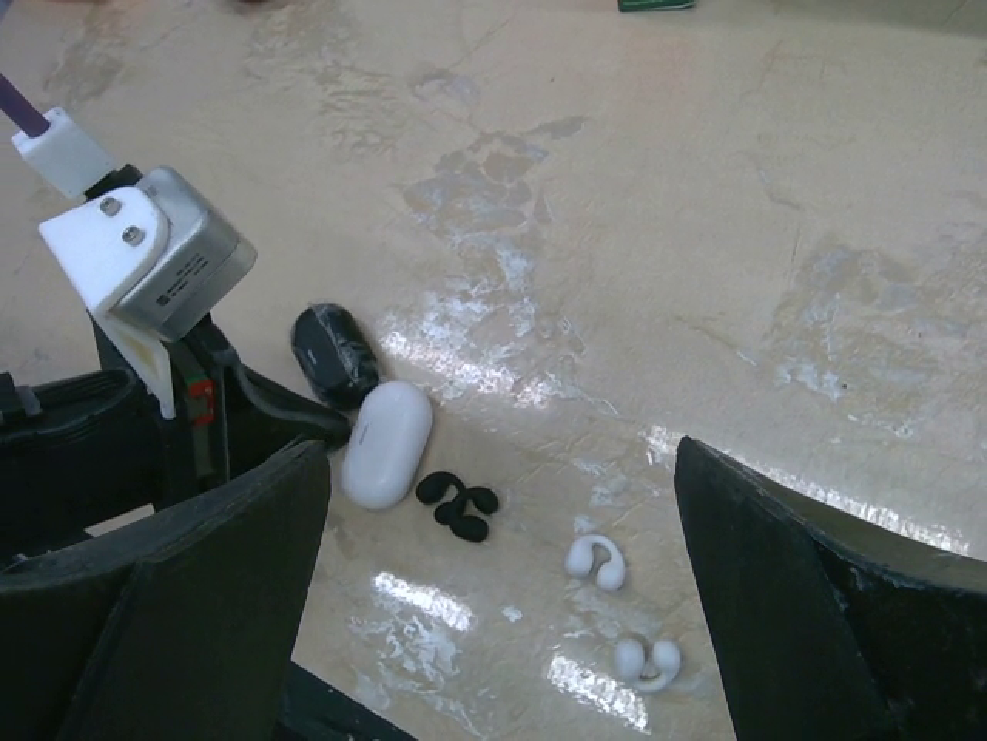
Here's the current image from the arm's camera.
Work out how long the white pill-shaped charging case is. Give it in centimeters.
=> ~6.6 cm
